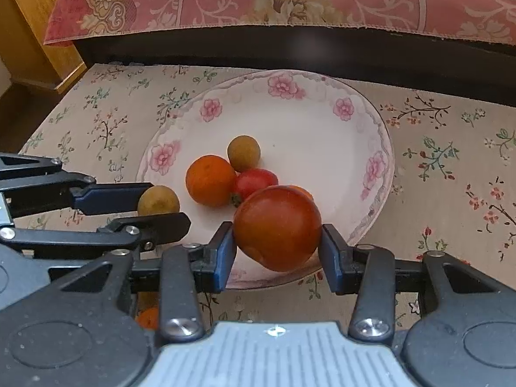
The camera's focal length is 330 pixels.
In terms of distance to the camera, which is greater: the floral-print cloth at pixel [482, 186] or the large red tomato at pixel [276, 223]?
the floral-print cloth
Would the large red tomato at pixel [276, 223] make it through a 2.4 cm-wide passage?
no
